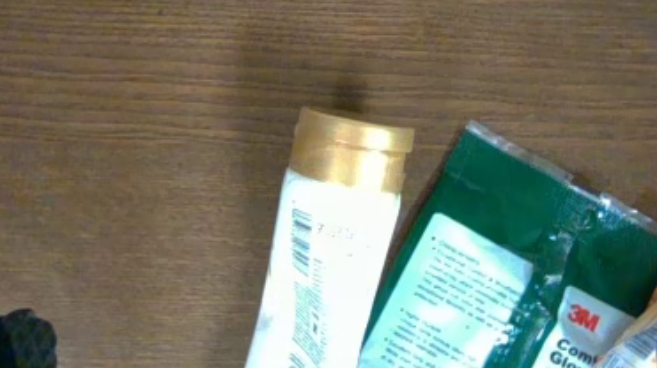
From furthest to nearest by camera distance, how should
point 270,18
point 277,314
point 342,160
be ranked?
point 270,18
point 277,314
point 342,160

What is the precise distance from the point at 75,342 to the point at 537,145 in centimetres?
23.6

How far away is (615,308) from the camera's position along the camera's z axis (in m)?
0.267

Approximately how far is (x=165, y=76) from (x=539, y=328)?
0.205 metres

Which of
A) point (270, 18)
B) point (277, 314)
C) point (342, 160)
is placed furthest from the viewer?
point (270, 18)

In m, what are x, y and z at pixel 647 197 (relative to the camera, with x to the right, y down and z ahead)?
(0.151, 0.006, 0.269)

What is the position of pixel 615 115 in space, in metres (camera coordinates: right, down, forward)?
(0.135, -0.032, 0.265)

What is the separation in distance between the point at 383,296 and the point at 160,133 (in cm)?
12.8

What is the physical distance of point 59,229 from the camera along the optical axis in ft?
0.891

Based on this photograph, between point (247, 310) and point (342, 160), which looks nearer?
point (342, 160)

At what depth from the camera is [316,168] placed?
21.9 centimetres

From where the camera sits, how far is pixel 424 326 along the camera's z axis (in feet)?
0.870

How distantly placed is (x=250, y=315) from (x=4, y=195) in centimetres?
12.7

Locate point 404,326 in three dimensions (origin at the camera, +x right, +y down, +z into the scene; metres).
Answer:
(0.035, 0.064, 0.266)

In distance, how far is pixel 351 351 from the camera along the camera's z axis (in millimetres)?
231

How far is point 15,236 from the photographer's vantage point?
272 mm

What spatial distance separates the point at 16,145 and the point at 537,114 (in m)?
0.243

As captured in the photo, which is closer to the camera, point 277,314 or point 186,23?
point 277,314

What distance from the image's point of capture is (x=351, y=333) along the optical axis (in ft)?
0.750

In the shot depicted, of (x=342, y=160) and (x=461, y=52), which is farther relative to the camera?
(x=461, y=52)

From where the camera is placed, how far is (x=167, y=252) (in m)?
0.273

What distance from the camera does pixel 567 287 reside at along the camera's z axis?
0.265m

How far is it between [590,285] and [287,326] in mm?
141
